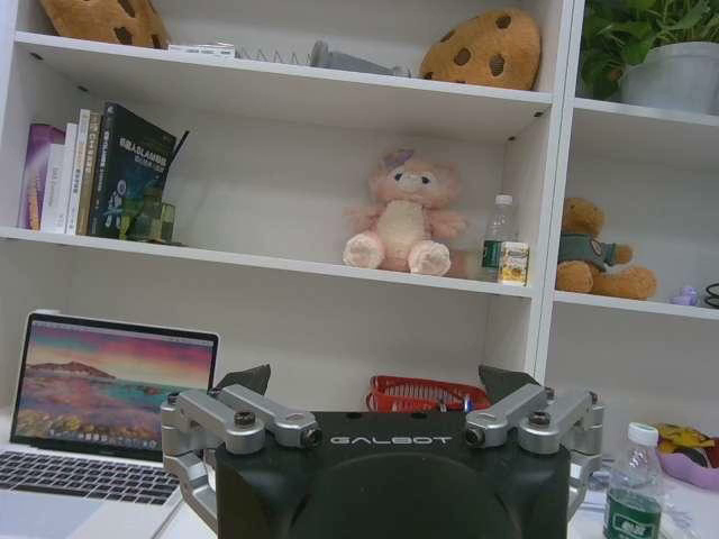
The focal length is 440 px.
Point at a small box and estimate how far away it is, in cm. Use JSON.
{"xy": [515, 253], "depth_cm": 80.0}
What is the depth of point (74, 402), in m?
0.675
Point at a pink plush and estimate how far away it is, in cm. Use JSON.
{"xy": [398, 229], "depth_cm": 86.9}
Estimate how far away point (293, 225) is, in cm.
100.9
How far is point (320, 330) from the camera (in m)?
1.005
